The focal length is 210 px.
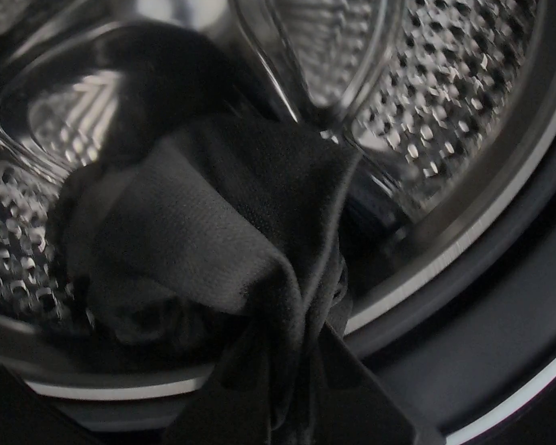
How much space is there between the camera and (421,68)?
0.558ft

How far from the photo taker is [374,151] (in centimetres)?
24.3

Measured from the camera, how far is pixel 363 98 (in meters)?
0.251

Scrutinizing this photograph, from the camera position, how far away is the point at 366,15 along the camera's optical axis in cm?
18.2

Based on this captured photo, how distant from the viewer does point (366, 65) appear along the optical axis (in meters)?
0.229

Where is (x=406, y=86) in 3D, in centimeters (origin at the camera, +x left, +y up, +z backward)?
(-15.6, 16.2, -19.6)

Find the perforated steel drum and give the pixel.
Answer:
[463, 54]

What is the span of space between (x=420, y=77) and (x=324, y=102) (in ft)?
0.425

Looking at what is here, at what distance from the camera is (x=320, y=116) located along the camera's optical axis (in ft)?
0.878

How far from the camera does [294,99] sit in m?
0.224

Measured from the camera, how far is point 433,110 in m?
0.175

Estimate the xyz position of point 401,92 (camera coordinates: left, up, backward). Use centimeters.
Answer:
(-15.3, 15.7, -20.4)
